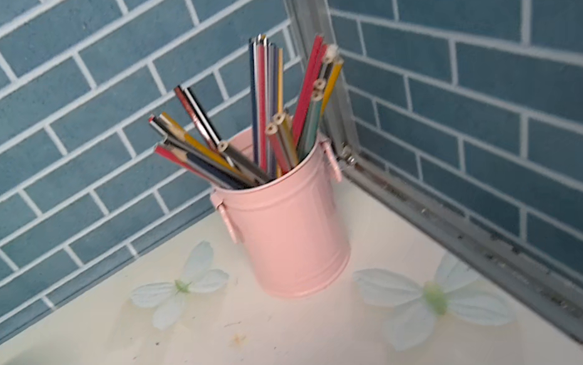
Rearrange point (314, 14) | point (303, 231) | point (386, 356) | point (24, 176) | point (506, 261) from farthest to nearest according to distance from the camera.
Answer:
point (314, 14), point (24, 176), point (506, 261), point (303, 231), point (386, 356)

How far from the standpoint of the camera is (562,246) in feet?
1.184

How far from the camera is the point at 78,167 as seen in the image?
0.463m

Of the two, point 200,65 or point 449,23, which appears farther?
point 200,65

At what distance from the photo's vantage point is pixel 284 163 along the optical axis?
316 millimetres

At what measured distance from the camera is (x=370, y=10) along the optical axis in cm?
44.1

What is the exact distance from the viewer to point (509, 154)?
365 millimetres

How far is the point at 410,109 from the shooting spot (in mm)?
451

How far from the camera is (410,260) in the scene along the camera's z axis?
371mm

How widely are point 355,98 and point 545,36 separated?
0.838ft

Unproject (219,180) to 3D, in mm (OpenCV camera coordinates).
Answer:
(-55, 0, 321)

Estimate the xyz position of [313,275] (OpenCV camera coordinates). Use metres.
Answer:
(0.018, 0.076, 0.366)

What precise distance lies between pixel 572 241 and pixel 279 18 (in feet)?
1.168

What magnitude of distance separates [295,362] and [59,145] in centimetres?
33.4

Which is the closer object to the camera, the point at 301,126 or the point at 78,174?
the point at 301,126

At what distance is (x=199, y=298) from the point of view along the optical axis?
0.406 meters

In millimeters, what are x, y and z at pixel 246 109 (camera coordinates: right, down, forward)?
(-60, -81, 543)

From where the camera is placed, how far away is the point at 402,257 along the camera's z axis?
37.7 centimetres

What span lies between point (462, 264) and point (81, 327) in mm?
379

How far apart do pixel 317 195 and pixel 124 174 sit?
26.6 centimetres

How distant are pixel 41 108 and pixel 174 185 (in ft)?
0.567

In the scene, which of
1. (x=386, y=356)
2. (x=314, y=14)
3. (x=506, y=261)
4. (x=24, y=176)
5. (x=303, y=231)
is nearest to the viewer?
(x=386, y=356)
